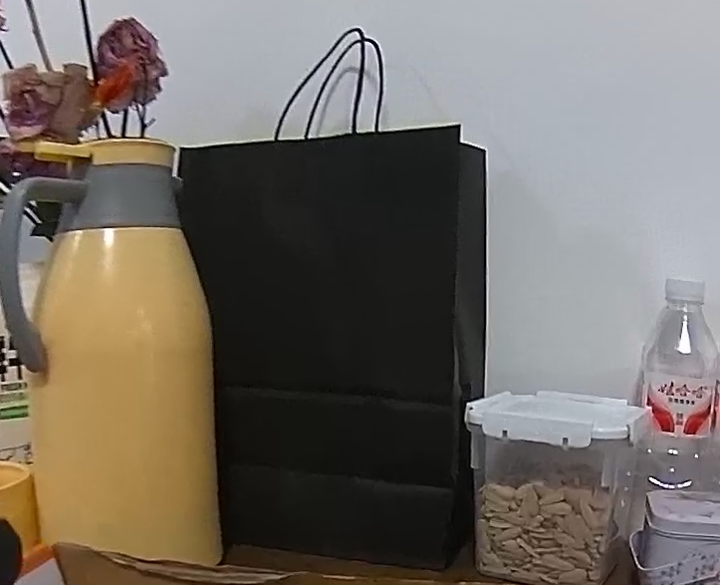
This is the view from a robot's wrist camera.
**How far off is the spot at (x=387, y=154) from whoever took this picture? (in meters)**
approximately 0.541 m

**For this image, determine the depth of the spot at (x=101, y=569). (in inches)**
approximately 14.3 in

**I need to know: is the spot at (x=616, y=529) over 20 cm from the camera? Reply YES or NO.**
YES

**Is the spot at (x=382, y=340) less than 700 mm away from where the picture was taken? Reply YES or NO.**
YES

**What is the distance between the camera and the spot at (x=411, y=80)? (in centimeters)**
approximately 64.7 cm

